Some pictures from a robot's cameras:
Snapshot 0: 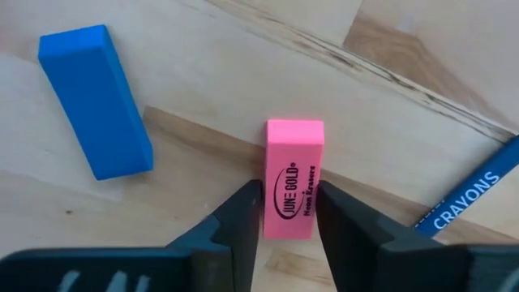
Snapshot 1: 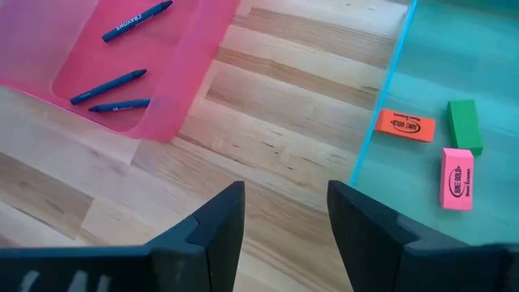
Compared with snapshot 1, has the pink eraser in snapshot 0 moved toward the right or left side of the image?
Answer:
left
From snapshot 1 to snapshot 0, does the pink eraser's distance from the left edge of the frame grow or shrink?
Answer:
shrink
